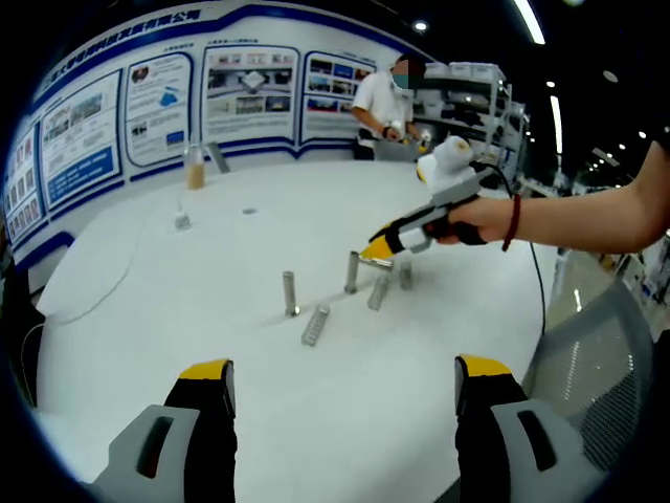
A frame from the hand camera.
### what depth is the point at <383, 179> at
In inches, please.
35.3 in

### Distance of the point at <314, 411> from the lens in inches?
6.2 in

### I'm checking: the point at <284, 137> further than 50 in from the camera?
Yes

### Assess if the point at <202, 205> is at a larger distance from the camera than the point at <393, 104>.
No

